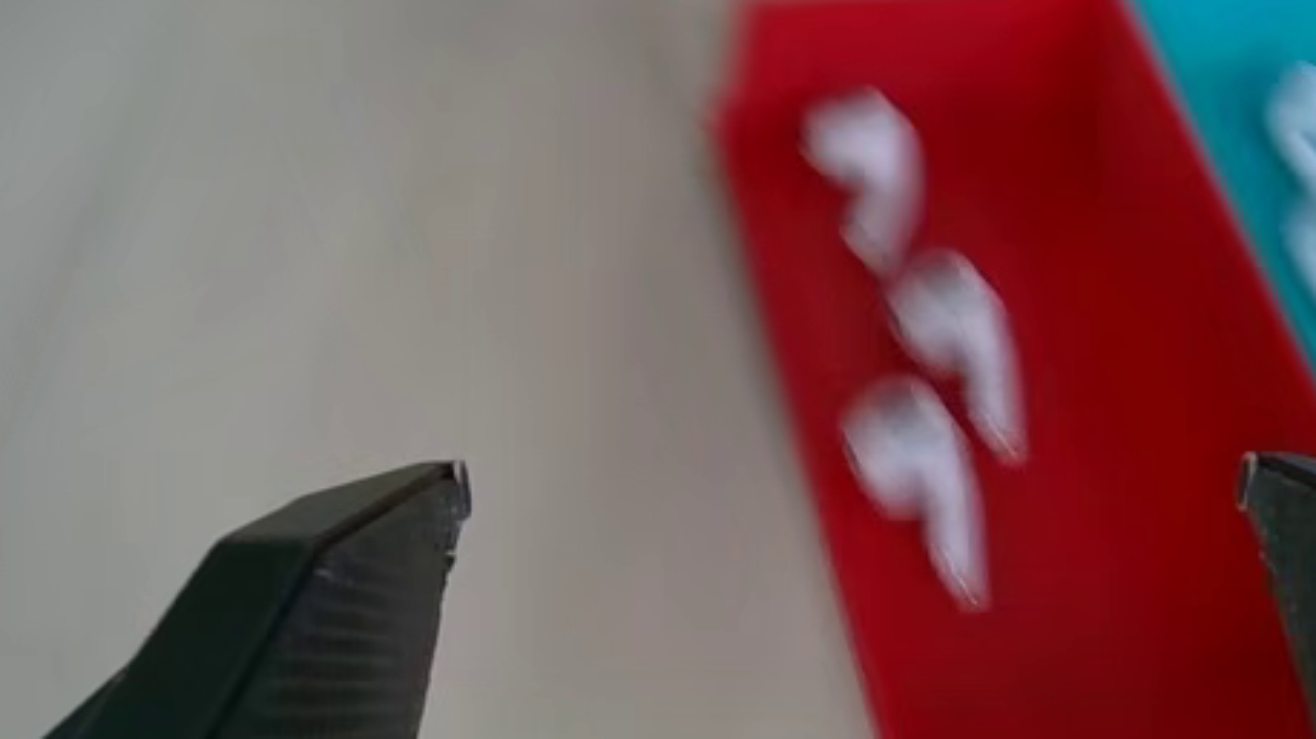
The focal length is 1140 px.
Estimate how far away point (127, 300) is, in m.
0.226
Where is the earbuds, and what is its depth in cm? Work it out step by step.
Position in the image: (903, 447)
Endpoints: (873, 392), (984, 587)
Apparent size = √((984 - 873)² + (587 - 392)²) = 224 px
Physical size ≈ 4.5 cm
Distance = focal length × physical size / apparent size = 1140 × 4.5 / 224 = 22.9 cm
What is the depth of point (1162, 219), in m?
0.247
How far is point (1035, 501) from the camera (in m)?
0.225
